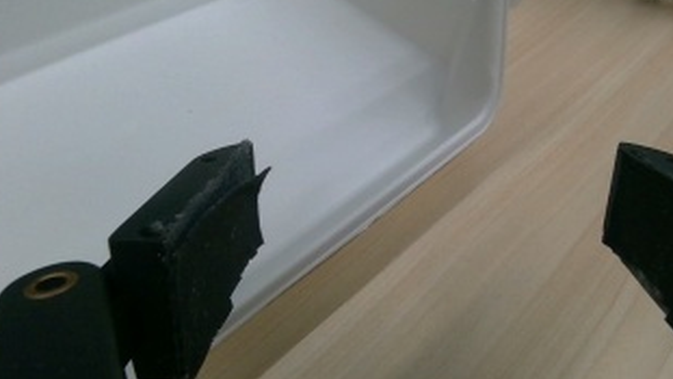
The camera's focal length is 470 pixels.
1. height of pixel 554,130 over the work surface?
It's 0.0 in up.
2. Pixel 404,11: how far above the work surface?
It's 0.8 in up.
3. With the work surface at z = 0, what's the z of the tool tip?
I'd estimate 3.0 in.
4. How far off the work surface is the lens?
It's 6.5 in up.
